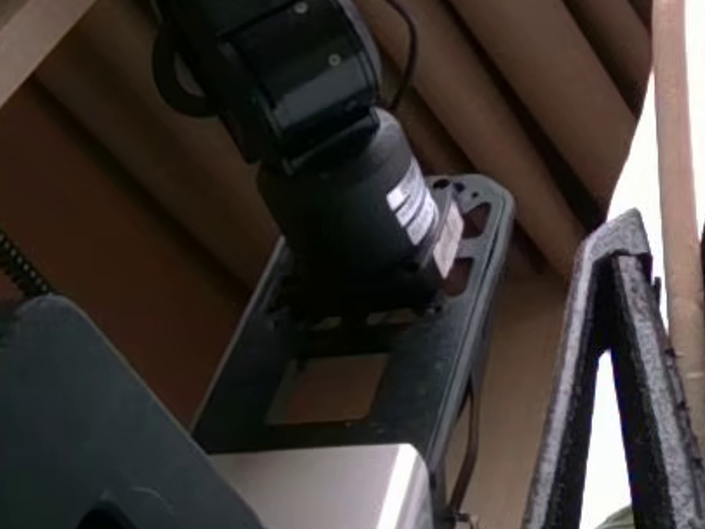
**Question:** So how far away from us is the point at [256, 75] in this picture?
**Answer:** 56.8 centimetres from the camera.

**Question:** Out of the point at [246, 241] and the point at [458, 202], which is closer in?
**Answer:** Closer: the point at [458, 202]

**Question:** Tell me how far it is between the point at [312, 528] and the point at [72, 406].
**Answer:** Best guess: 21.6 centimetres.

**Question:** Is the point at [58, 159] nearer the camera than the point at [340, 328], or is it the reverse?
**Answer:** The point at [340, 328] is the nearer one.

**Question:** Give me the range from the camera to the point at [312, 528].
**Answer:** Maybe 52.4 centimetres.

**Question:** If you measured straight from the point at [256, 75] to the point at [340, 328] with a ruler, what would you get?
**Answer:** About 16.2 centimetres.

